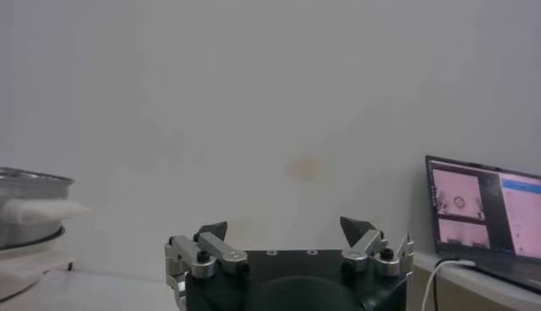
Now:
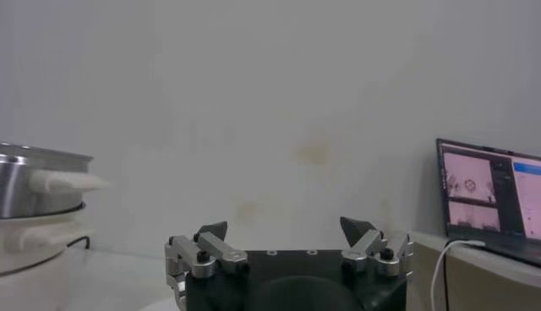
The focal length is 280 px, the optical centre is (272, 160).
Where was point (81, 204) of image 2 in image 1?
[60, 229]
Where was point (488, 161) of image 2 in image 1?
[476, 178]
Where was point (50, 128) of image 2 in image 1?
[35, 145]
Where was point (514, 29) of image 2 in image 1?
[497, 48]
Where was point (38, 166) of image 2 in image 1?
[12, 196]
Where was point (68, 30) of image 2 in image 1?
[56, 47]
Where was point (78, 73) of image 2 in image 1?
[65, 90]
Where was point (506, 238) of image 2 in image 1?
[496, 257]
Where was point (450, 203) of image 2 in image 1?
[440, 220]
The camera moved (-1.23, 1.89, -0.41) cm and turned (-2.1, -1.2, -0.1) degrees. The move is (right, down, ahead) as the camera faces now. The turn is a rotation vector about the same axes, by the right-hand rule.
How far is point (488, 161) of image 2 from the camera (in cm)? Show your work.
Same point in image 1: (476, 178)
Lens distortion: small
Corrected for the turn = (476, 178) rotated by (2.1, 1.2, 0.1) degrees = (485, 168)
Parallax in y = 168 − 161 = 7 px, too small to triangulate
Depth ≈ 76.1 cm
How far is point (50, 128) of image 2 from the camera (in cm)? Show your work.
Same point in image 1: (35, 145)
Lens distortion: small
Corrected for the turn = (35, 145) rotated by (2.1, 1.2, 0.1) degrees = (44, 135)
Parallax in y = 135 − 128 = 7 px, too small to triangulate
Depth ≈ 70.5 cm
